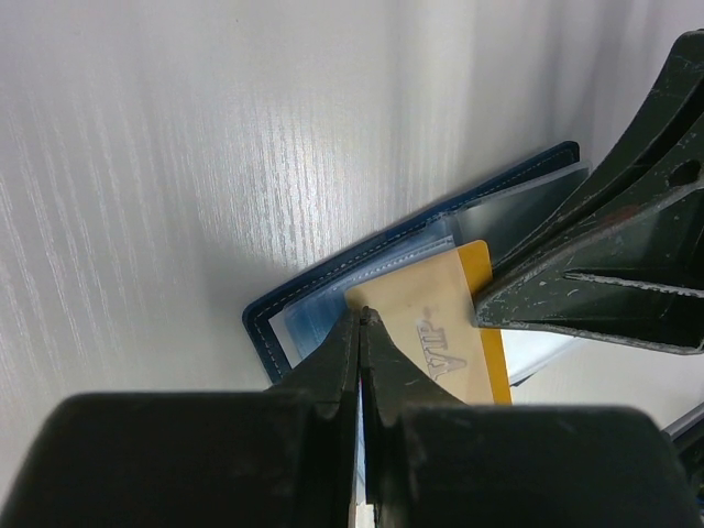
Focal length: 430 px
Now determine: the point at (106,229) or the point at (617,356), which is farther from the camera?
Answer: point at (617,356)
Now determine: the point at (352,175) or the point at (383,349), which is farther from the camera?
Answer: point at (352,175)
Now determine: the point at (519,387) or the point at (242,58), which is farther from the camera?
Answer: point at (519,387)
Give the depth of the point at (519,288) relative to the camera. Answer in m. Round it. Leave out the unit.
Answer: 0.15
